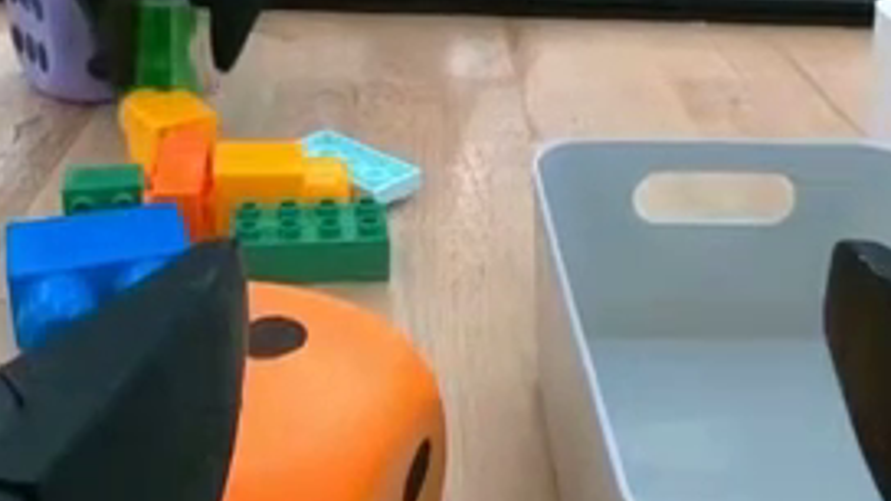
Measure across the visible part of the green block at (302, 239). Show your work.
Actual size ≈ 5.9 cm
Edges: (234, 239), (384, 239)
Size in the image = 384 - 234 = 150 px
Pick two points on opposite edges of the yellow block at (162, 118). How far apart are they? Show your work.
Actual size ≈ 3.8 cm
Edges: (124, 140), (198, 98)
Size in the image = √((198 - 124)² + (140 - 98)²) = 85 px
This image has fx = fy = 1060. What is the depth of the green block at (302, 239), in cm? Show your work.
Distance from the camera = focal length · actual size / size in the image = 1060 · 5.9 / 150 = 41.7 cm
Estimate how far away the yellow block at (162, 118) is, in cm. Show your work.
Distance from the camera = focal length · actual size / size in the image = 1060 · 3.8 / 85 = 47.4 cm
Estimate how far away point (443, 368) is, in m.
0.375
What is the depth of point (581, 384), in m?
0.255
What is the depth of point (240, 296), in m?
0.099
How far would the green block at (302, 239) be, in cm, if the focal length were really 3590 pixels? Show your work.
Distance from the camera = focal length · actual size / size in the image = 3590 · 5.9 / 150 = 141.2 cm
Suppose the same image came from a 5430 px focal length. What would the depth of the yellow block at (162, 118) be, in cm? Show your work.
Distance from the camera = focal length · actual size / size in the image = 5430 · 3.8 / 85 = 242.8 cm
